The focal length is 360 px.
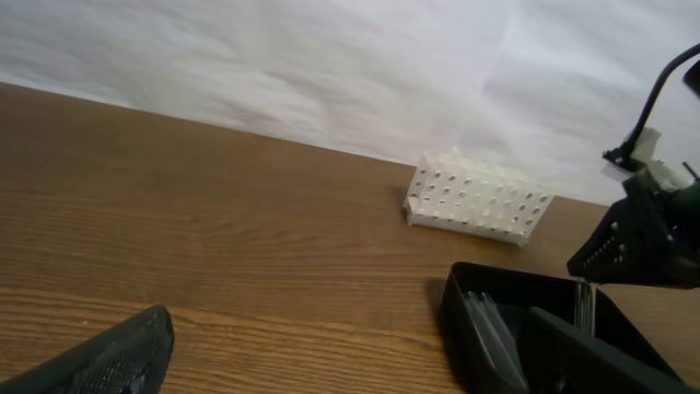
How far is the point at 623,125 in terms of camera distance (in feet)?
2.117

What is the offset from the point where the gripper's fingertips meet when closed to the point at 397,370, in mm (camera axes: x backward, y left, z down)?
(-192, -44, 105)

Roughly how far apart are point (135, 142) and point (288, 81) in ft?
0.802

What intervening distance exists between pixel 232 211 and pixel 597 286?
0.486 meters

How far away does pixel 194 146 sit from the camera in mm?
525

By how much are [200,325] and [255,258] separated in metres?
0.090

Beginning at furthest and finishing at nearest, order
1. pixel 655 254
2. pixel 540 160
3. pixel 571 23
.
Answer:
pixel 540 160
pixel 571 23
pixel 655 254

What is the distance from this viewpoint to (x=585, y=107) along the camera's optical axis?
0.624 m

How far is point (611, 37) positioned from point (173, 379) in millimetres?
741

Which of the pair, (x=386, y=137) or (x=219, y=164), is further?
(x=386, y=137)

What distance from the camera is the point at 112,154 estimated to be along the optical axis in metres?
0.452

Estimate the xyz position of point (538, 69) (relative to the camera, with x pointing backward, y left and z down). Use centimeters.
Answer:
(-58.4, -32.4, -21.4)

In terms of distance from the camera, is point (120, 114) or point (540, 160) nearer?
point (120, 114)

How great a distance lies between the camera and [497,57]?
57.1 centimetres

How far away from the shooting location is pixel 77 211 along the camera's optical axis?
13.83 inches

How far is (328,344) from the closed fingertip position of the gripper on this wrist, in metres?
0.215

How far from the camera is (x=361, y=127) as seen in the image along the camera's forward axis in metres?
0.623

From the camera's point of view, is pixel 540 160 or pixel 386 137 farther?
pixel 540 160

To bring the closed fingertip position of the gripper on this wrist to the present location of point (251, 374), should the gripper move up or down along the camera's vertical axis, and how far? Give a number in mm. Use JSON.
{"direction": "down", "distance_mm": 92}

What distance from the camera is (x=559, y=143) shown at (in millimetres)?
660

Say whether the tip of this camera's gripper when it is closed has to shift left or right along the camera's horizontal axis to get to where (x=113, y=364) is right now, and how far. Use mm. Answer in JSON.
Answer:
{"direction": "left", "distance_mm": 48}

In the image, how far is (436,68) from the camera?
576 millimetres

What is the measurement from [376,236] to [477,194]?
0.507 feet

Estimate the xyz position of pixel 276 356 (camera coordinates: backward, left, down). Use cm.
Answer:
(-27.3, 5.2, 12.2)

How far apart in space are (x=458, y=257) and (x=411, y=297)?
11.4 centimetres

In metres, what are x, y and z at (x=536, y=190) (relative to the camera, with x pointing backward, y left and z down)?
(-0.482, -0.263, -0.010)

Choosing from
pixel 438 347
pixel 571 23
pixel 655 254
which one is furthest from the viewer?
pixel 571 23
